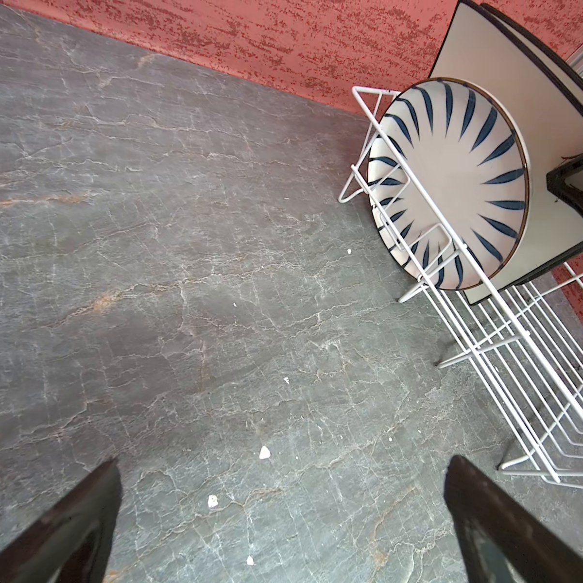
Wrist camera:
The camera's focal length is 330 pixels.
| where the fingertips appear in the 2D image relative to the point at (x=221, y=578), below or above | Above. |
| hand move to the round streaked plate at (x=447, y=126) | Right: 6.3 inches; up: 3.0 inches; forward: 11.1 inches. |
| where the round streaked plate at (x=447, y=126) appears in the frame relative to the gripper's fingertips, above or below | Above. |
